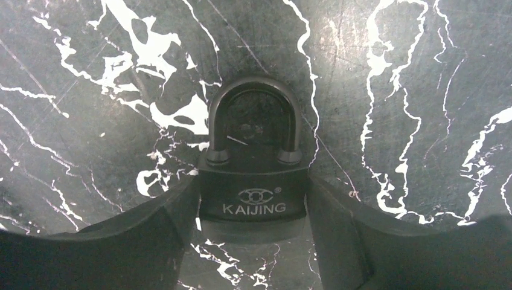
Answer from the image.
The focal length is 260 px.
The breadth of the padlock @ x=253, y=177 is about 0.050m.
The photo places the padlock @ x=253, y=177 at a depth of 0.120m.
